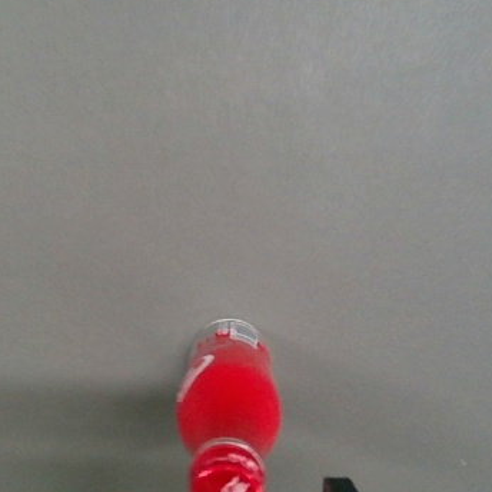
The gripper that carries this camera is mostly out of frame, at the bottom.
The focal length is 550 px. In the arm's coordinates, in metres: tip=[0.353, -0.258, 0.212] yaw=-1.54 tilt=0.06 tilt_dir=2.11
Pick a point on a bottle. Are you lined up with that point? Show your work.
Bottle: pixel (228, 402)
Where the gripper would land: (191, 328)
Error right in the image ~ 0.022 m
Error up in the image ~ -0.005 m
Image right, in the arm's axes = (cos(yaw), sin(yaw)) = (cos(-1.54), sin(-1.54)) = (0.031, -1.000)
Image up, in the arm's axes = (-sin(yaw), cos(yaw)) = (1.000, 0.031)
Move = error right * image right + error up * image up = 0.022 * (0.031, -1.000) + (-0.005) * (1.000, 0.031) = (-0.004, -0.022) m
Goal = tip + move = (0.353, -0.258) + (-0.004, -0.022) = (0.349, -0.280) m
Length of the move = sqrt((-0.004)**2 + (-0.022)**2) = 0.022 m
Lined up (within 0.02 m)? 0.022 >= 0.02, so no
